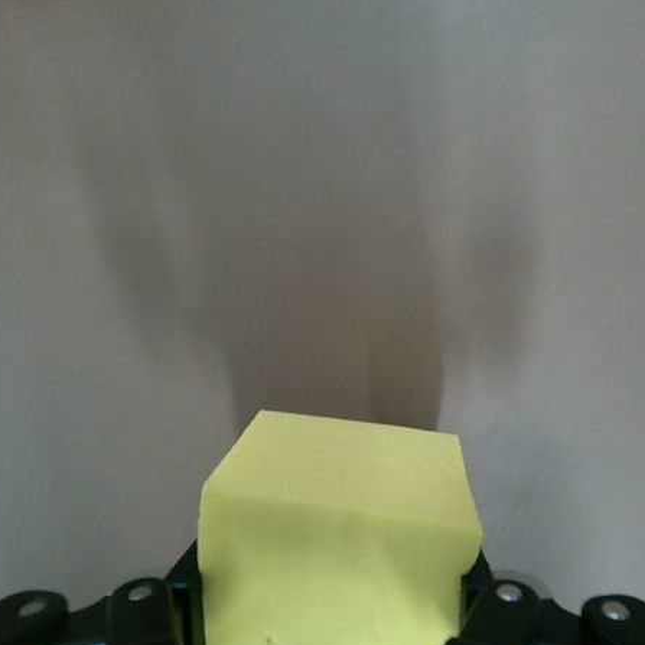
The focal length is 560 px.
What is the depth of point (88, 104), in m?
0.18
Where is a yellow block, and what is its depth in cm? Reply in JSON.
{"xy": [339, 536], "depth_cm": 11.8}
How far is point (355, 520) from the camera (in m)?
0.12
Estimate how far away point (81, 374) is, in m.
0.21
